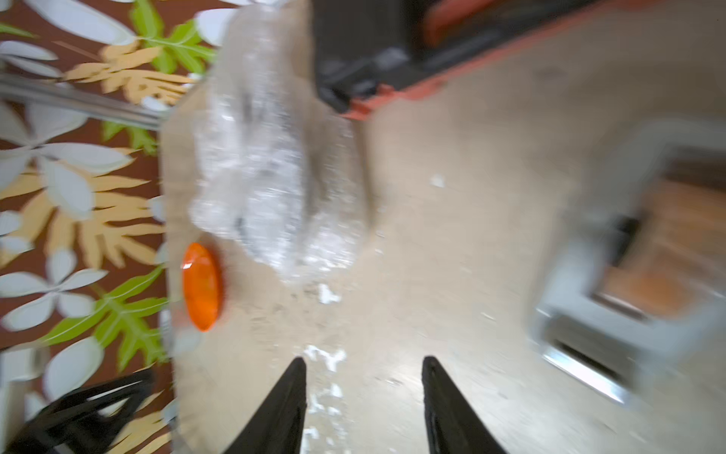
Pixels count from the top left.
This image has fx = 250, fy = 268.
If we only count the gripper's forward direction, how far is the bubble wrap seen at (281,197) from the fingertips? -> 134mm
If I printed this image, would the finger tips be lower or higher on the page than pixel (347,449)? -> higher
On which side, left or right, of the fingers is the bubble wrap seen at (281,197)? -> left
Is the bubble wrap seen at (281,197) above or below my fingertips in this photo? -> above
